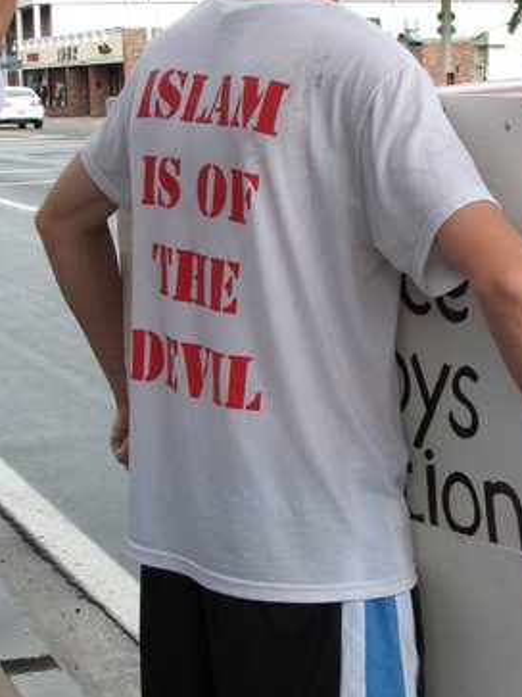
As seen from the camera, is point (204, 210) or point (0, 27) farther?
point (0, 27)

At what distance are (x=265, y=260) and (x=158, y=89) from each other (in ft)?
1.11

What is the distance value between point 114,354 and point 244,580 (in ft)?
2.09

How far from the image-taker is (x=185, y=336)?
2260 mm

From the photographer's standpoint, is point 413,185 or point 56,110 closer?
point 413,185

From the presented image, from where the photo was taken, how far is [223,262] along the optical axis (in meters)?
2.19

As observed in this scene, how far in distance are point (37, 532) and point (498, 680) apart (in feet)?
14.2

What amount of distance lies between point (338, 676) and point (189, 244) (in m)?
0.62

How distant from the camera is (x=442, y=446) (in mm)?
2252

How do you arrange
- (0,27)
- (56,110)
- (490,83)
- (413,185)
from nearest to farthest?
(413,185) < (0,27) < (490,83) < (56,110)

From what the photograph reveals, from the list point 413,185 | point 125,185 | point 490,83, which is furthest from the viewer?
point 490,83

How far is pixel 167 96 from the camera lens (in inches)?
89.9

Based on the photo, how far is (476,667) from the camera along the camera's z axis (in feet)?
7.44

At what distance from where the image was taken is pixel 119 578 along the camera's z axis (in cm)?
578

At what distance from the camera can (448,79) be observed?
41621 millimetres

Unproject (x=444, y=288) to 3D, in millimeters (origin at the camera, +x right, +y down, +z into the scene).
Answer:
(237, -77, 2088)

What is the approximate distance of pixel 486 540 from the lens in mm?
2217

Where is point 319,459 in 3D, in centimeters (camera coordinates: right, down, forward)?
(8, 15, 214)

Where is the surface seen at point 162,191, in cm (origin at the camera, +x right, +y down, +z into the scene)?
(-14, -22, 230)

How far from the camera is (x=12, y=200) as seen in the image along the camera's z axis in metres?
23.7

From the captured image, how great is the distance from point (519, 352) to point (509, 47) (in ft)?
243

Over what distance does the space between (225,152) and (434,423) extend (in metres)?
0.48

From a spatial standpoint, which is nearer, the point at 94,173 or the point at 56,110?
the point at 94,173
